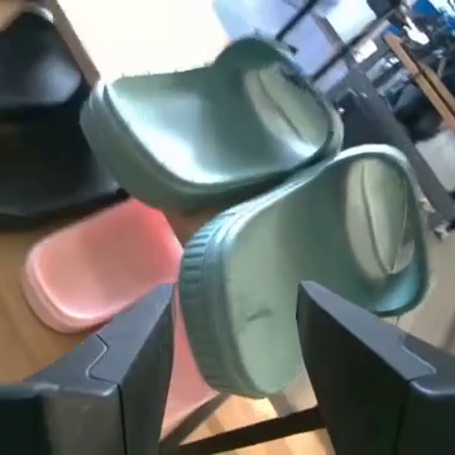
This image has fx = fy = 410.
(1) Determine if the pink slide at (x=100, y=263) sits right or left of the sage green slide at (x=201, y=133) in the picture.
Solution: left
(2) In the image, going from the pink slide at (x=100, y=263) to the sage green slide at (x=201, y=133), is the direction up or down?
Solution: up
(3) Does a forward move of 25 cm take the gripper's fingertips past the sage green slide at (x=201, y=133)?
Solution: yes
